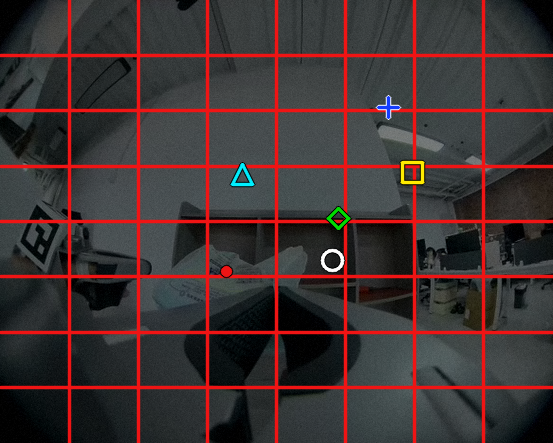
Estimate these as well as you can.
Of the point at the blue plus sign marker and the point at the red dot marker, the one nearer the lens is the point at the red dot marker.
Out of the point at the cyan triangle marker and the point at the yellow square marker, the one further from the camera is the point at the yellow square marker.
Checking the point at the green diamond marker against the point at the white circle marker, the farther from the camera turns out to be the point at the white circle marker.
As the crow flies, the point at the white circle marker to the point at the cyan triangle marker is 55.0 cm.
